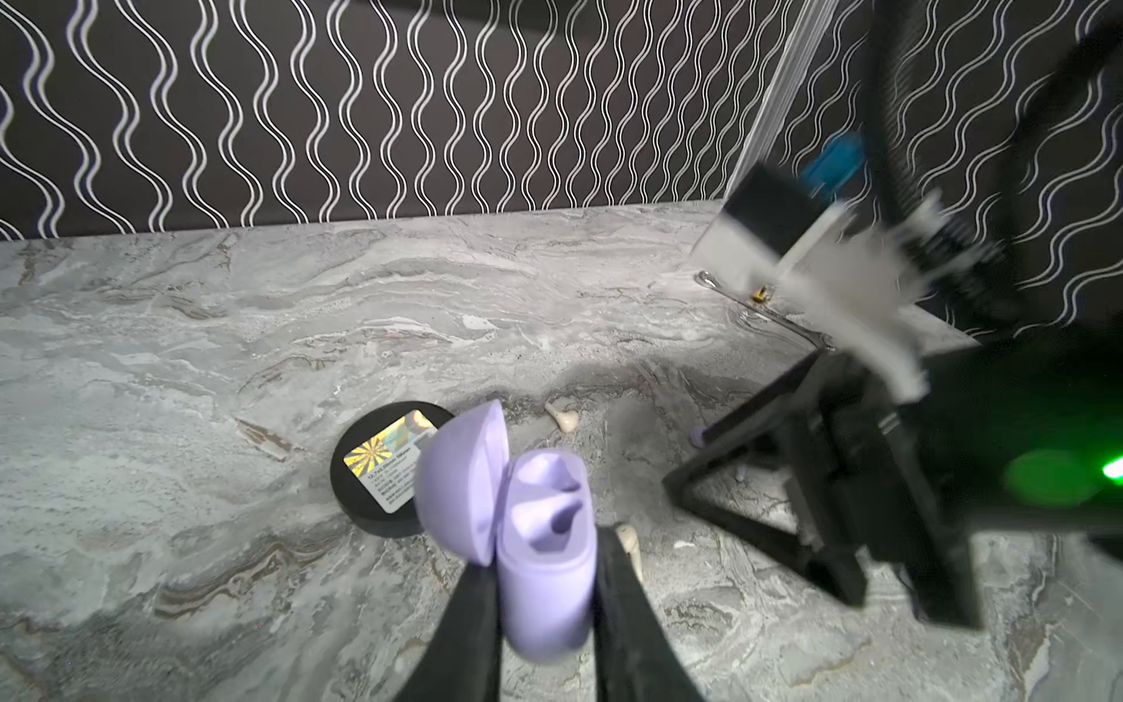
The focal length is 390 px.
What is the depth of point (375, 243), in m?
0.46
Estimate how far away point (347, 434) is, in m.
0.25
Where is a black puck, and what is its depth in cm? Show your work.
Position in the image: (380, 444)
Endpoints: (367, 531), (401, 402)
Span in pixels = √((401 − 367)² + (531 − 402)²) = 133 px
True span ≈ 8.0 cm
Depth = focal length × true span / span in pixels = 390 × 8.0 / 133 = 23.5 cm
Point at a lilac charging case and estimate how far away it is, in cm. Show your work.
Position in the image: (497, 508)
Endpoints: (475, 563), (587, 480)
Span in pixels = √((587 − 475)² + (563 − 480)²) = 139 px
True span ≈ 2.7 cm
Depth = focal length × true span / span in pixels = 390 × 2.7 / 139 = 7.6 cm
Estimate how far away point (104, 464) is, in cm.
23.4
